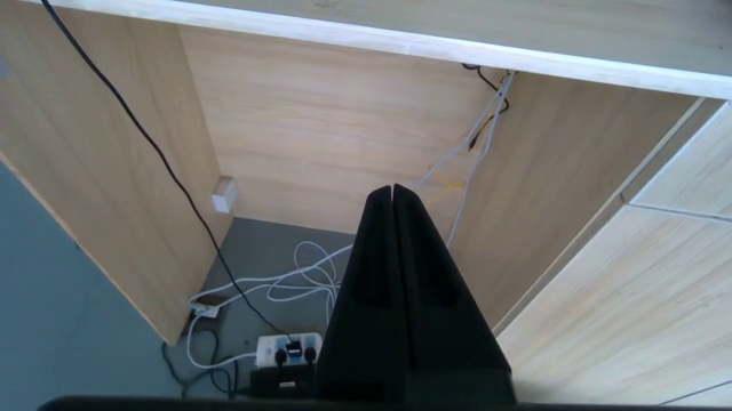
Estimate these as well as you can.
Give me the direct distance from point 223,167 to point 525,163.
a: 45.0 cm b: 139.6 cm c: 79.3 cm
c
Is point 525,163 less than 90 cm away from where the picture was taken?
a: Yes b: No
a
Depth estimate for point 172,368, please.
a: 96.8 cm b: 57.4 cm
a
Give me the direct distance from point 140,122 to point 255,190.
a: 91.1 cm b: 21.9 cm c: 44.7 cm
c
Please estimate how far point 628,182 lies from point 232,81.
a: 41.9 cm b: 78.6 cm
b
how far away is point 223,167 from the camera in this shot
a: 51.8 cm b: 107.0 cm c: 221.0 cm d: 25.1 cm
b
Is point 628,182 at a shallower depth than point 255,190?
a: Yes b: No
a
